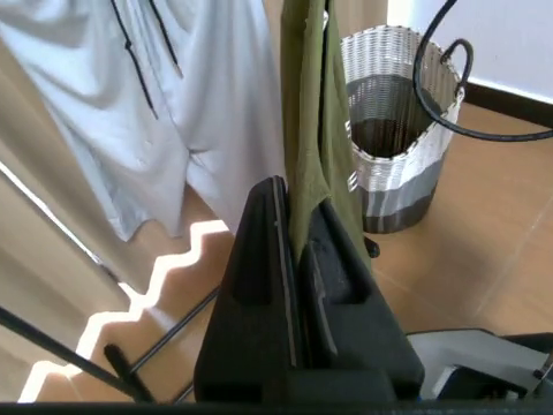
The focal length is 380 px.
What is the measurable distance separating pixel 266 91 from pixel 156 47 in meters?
0.153

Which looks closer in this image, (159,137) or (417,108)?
(159,137)

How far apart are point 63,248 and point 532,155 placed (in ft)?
4.673

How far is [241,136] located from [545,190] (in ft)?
3.395

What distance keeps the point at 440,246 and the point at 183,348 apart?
31.02 inches

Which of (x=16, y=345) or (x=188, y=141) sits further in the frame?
(x=16, y=345)

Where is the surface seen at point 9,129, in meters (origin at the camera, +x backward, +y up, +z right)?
(-0.699, 0.151, -0.520)

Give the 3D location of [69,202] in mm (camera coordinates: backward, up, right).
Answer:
(-860, 12, -491)

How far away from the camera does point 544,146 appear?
127.0 centimetres

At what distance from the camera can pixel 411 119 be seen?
1.234 metres

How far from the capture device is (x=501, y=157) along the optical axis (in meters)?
1.262

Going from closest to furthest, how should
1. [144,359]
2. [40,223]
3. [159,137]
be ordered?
1. [159,137]
2. [40,223]
3. [144,359]

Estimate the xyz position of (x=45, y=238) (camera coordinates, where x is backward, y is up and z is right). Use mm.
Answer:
(-864, -73, -553)

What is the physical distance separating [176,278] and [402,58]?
970mm

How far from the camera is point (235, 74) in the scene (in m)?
0.486

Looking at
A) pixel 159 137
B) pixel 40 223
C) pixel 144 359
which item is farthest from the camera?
pixel 144 359

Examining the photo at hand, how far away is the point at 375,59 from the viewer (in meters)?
1.131

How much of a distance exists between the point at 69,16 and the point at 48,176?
1.424ft

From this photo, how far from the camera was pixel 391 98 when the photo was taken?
4.025 ft

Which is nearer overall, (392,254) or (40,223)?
(40,223)

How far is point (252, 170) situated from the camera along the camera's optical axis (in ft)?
2.092

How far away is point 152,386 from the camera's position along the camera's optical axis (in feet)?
3.322

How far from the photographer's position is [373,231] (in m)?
1.114
